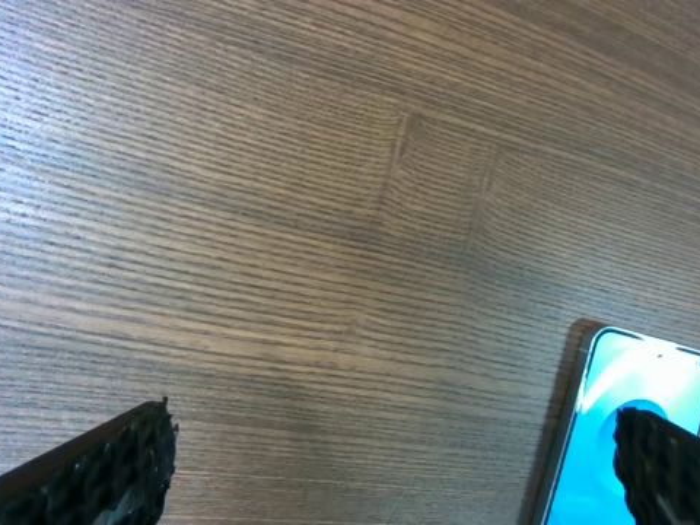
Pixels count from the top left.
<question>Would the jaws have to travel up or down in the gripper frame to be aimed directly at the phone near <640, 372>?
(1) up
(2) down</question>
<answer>(2) down</answer>
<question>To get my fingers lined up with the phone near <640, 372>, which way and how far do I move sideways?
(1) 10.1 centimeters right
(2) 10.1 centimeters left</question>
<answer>(1) 10.1 centimeters right</answer>
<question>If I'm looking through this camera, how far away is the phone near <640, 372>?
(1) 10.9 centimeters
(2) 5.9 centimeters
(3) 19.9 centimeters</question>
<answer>(3) 19.9 centimeters</answer>
